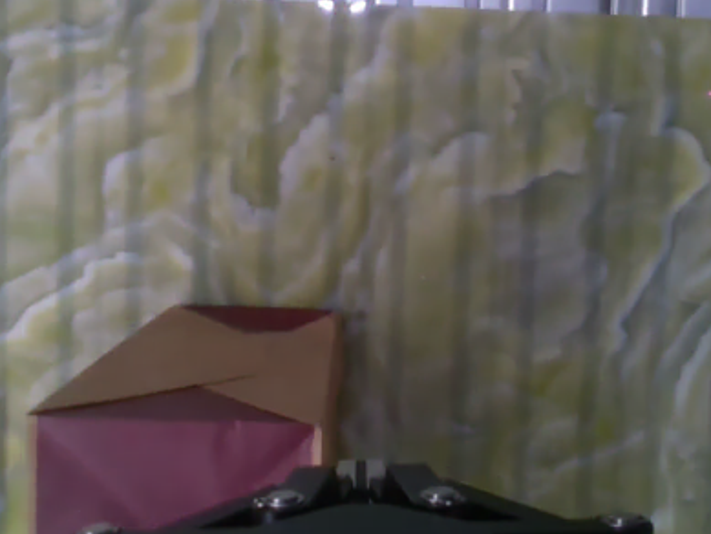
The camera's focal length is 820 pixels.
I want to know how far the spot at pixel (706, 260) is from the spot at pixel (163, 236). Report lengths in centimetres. That's roughly 33.0 cm.
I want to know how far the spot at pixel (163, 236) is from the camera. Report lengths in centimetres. The depth is 50.2 cm.
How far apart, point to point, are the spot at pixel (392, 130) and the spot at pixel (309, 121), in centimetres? About 5.0 cm apart.
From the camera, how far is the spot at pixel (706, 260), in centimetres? The camera is 50.0 cm from the spot at pixel (706, 260).
